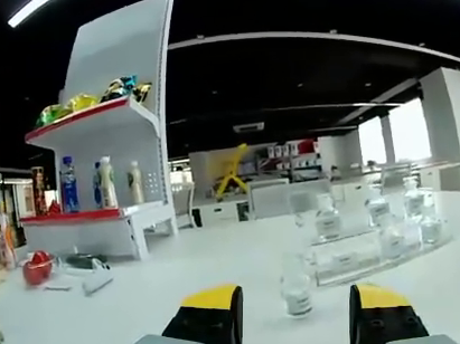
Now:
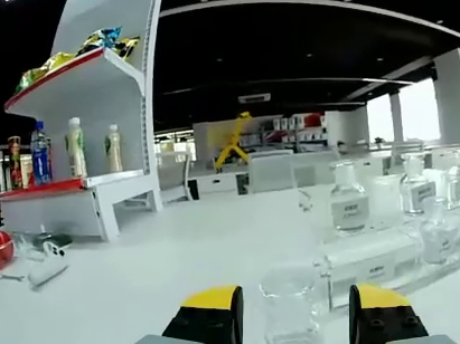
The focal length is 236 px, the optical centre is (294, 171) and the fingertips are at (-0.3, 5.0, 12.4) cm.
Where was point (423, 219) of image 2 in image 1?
[379, 230]
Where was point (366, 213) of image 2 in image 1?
[341, 227]
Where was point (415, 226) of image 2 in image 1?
[375, 234]
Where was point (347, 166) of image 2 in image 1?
[326, 197]
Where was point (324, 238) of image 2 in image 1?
[314, 243]
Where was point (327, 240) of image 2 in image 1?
[316, 244]
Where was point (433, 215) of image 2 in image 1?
[387, 226]
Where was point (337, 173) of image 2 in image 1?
[321, 201]
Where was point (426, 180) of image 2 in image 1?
[383, 201]
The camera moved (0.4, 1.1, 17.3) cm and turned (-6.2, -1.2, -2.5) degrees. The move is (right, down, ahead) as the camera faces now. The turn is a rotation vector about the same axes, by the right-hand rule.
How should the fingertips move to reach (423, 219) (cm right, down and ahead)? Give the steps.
In image 1: (379, 230)
Lens distortion: too large to triangulate
Depth by eye ~ 27.8 cm
Right of the camera ~ 17.2 cm
Down from the camera ~ 6.4 cm
Offset = (right, down, depth) - fingertips = (17.2, 6.4, 27.8) - (-0.3, 5.0, 12.4) = (17.5, 1.4, 15.4) cm
Would the fingertips close on that exact spot? no
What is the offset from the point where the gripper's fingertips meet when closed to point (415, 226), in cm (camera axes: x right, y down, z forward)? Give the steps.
In image 1: (375, 234)
Lens distortion: too large to triangulate
Depth by eye ~ 27.3 cm
Right of the camera ~ 15.7 cm
Down from the camera ~ 7.1 cm
Offset = (right, down, depth) - fingertips = (15.7, 7.1, 27.3) - (-0.3, 5.0, 12.4) = (16.0, 2.1, 14.9) cm
Would the fingertips close on that exact spot? no
